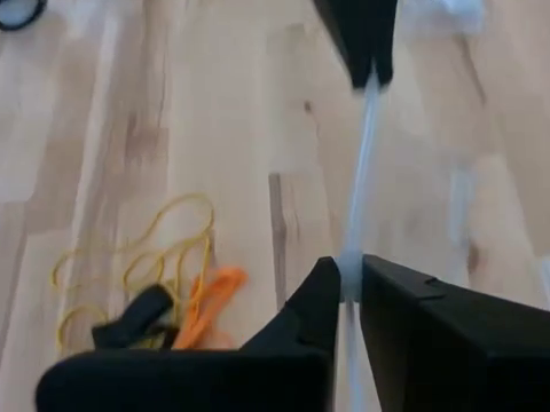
Camera distance of the point at <449, 296> in mm? Roughly 58 millimeters.
Camera distance of the point at <87, 118> in mm? Roughly 379 millimeters.
Camera distance of the point at <84, 108> in mm? Roughly 385 millimeters.
Camera distance of the point at <376, 49> in mm? Roughly 100 millimeters.
Camera distance of the point at <523, 42> in mm? Roughly 288 millimeters.
Camera distance of the point at <196, 306> in mm? Roughly 267 millimeters.
Need depth of the point at <461, 56> from the camera. Measure in mm. Roughly 297 millimeters.
